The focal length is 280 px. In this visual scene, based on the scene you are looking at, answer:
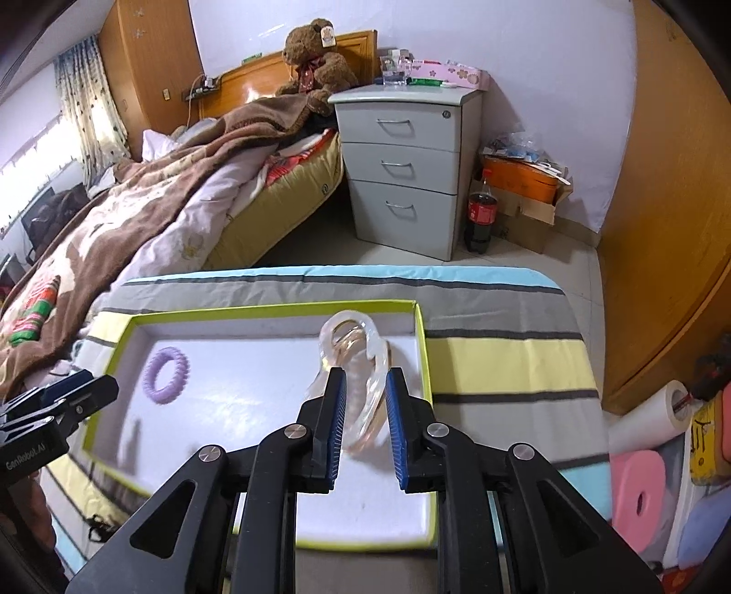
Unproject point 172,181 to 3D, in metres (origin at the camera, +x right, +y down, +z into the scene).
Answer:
(-0.716, -0.469, 0.797)

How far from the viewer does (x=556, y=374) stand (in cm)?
17.0

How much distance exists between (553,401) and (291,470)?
7.17 inches

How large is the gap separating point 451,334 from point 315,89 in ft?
3.324

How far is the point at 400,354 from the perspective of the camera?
200mm

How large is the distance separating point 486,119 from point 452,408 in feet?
3.780

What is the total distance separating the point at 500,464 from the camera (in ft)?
0.214

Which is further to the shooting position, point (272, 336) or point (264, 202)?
point (264, 202)

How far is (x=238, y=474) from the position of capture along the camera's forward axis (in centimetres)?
6.3

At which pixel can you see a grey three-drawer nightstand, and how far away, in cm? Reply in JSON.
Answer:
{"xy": [407, 169], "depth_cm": 78.0}

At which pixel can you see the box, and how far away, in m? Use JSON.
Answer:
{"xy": [274, 313], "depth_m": 0.204}

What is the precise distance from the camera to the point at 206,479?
0.054m

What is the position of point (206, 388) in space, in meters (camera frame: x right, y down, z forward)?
(-0.126, 0.066, 0.194)

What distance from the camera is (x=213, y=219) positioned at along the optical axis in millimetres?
561

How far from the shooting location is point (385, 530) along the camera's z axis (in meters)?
0.124

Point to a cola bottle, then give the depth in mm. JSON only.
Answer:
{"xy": [480, 215], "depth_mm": 861}

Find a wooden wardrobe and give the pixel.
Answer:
(663, 229)

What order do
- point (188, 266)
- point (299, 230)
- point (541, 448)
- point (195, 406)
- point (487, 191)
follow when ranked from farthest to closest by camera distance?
point (299, 230) > point (487, 191) > point (188, 266) > point (195, 406) > point (541, 448)

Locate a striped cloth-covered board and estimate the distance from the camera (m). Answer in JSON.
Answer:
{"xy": [503, 366], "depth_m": 0.183}

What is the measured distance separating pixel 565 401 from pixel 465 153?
804 millimetres

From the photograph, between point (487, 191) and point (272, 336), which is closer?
point (272, 336)

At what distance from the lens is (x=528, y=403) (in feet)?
0.532
